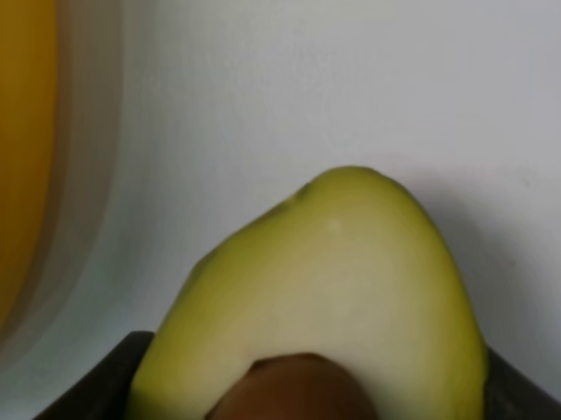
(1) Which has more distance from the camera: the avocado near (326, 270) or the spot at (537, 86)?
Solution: The spot at (537, 86).
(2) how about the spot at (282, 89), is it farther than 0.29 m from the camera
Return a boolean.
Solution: false
